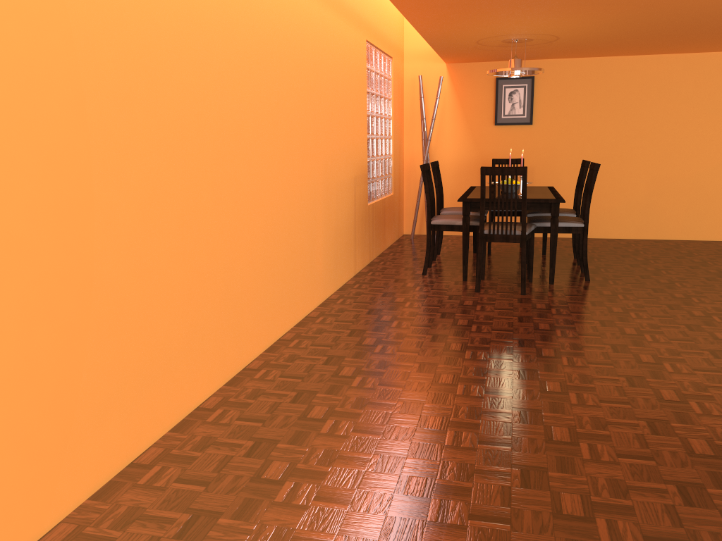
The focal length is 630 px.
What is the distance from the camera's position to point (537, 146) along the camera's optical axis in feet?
20.1

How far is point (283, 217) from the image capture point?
10.3ft

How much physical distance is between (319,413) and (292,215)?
1299mm

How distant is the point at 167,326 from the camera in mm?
2097

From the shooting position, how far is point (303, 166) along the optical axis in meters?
3.40

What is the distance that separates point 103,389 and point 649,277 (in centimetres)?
382

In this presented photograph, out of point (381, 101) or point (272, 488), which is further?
point (381, 101)

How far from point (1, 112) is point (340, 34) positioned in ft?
9.70

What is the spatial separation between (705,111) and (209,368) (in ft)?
17.5

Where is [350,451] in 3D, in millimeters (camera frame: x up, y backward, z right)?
(-571, -1966, -34)

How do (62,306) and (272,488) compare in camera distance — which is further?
(272,488)

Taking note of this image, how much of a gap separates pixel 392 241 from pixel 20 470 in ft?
15.5

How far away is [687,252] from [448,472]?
438 cm

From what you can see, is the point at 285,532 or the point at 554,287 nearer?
the point at 285,532

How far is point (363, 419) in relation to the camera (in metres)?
2.19

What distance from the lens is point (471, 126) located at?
625cm

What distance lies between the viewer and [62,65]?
1571mm

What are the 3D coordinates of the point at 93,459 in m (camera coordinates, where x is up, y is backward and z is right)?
(-0.53, -1.74, -0.75)

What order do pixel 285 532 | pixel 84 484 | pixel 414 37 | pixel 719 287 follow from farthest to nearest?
pixel 414 37
pixel 719 287
pixel 84 484
pixel 285 532

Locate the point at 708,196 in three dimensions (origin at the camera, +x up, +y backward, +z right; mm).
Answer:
(698, -5867, 3265)

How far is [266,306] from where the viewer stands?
2.95m

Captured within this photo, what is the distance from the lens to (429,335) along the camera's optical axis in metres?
3.14

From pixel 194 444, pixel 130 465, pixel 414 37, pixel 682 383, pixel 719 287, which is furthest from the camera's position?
pixel 414 37
